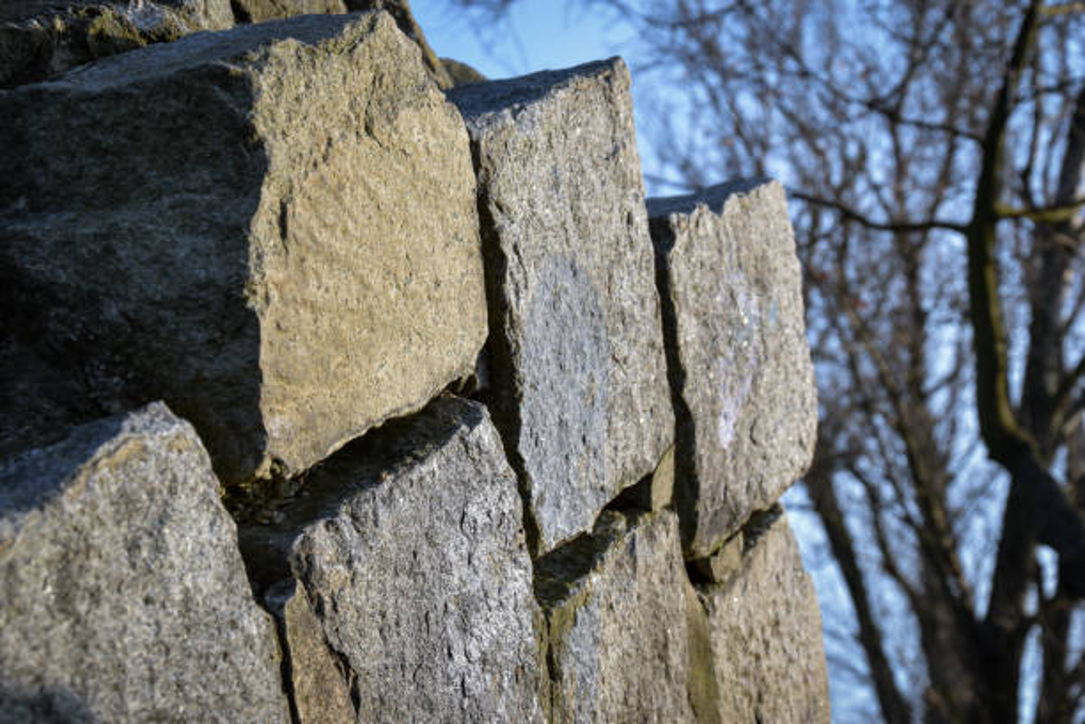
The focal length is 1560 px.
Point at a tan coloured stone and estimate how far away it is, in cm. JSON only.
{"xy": [733, 355], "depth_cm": 144.2}
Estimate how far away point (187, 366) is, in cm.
92.4
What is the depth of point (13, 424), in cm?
91.4
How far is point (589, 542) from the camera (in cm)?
125.2
